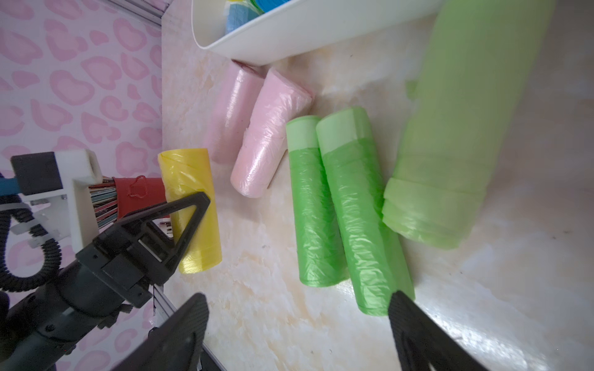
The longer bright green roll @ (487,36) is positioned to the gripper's right.
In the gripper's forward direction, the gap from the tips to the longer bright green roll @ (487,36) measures 63 millimeters.
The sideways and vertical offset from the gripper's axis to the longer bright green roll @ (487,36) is 96 millimeters right and 104 millimeters up.
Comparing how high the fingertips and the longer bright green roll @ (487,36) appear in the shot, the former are lower.
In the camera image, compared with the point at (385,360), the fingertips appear higher.
